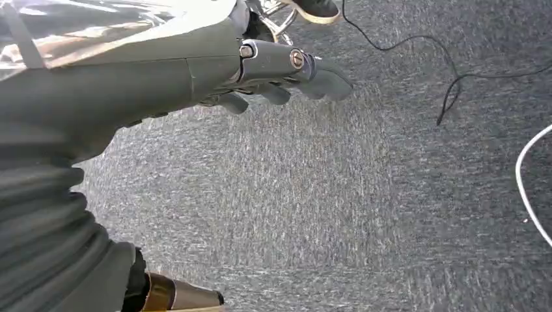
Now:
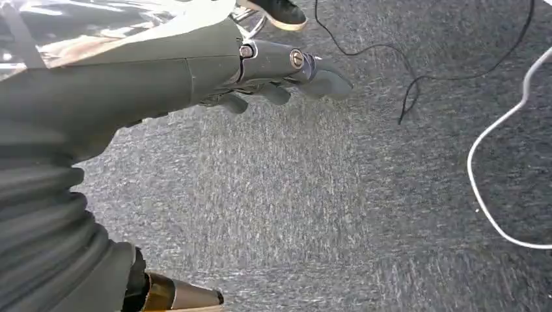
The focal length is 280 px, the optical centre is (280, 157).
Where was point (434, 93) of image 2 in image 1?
[478, 90]
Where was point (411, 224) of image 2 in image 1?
[447, 232]
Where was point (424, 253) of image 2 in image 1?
[461, 263]
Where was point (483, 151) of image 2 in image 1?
[534, 154]
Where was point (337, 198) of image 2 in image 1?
[367, 200]
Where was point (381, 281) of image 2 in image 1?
[412, 291]
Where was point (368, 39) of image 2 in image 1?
[405, 31]
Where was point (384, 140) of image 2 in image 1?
[420, 140]
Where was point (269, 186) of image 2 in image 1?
[296, 185]
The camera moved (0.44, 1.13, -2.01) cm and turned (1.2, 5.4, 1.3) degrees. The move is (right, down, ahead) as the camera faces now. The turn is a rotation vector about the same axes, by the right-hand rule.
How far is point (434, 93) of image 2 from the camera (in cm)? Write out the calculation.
In image 1: (478, 90)
Lens distortion: small
With the camera's turn undone = (478, 90) rotated by (-1.2, -5.4, -1.3) degrees = (439, 96)
Disparity in x = 439 − 434 = 5 px, too small to triangulate
Depth by eye ≈ 84.0 cm
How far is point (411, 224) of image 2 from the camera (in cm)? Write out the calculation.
In image 1: (447, 232)
Lens distortion: small
With the camera's turn undone = (447, 232) rotated by (-1.2, -5.4, -1.3) degrees = (415, 231)
Disparity in y = 231 − 224 = 7 px, too small to triangulate
Depth by eye ≈ 71.0 cm
